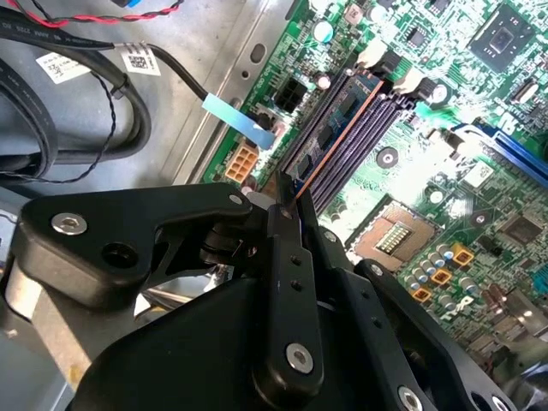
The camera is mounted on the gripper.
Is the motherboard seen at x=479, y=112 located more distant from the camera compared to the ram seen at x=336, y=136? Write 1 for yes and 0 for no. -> 1
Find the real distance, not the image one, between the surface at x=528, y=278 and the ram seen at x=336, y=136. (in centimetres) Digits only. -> 20
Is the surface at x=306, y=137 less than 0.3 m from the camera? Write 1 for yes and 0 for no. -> 1
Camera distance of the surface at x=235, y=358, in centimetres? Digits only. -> 6
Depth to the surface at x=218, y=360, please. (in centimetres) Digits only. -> 6
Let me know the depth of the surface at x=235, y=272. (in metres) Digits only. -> 0.11
